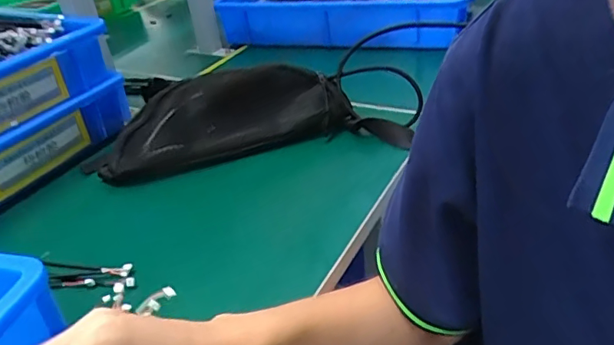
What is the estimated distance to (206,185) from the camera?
0.582m

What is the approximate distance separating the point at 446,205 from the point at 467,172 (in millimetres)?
23

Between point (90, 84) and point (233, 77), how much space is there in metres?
0.179

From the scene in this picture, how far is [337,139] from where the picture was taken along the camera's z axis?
1.923 ft

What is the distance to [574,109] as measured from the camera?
22.9 centimetres

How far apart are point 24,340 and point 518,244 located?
32.0cm

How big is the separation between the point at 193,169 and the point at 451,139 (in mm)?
369

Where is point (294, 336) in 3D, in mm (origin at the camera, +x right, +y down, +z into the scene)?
(-8, 101, 306)

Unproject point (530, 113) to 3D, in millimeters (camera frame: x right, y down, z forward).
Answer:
(106, -28, 236)

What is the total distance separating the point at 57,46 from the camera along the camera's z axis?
51.6cm

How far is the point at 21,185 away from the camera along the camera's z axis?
54.6 cm

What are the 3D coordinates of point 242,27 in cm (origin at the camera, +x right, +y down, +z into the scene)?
(-11.6, -26.0, 88.7)

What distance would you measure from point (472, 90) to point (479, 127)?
1.9 centimetres

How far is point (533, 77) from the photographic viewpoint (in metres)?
0.234

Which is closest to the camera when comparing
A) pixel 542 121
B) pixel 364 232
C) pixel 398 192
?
pixel 542 121

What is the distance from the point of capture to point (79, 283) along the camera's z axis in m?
0.431

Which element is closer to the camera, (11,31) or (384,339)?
(384,339)

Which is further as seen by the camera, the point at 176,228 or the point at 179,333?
the point at 176,228

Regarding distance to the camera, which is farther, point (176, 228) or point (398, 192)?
point (176, 228)

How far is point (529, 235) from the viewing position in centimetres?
26.0

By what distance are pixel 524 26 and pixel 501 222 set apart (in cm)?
10.0

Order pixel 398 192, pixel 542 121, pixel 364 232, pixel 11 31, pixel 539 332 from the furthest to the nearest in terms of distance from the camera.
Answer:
pixel 11 31 > pixel 364 232 > pixel 398 192 > pixel 539 332 > pixel 542 121

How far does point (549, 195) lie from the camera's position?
0.793 feet
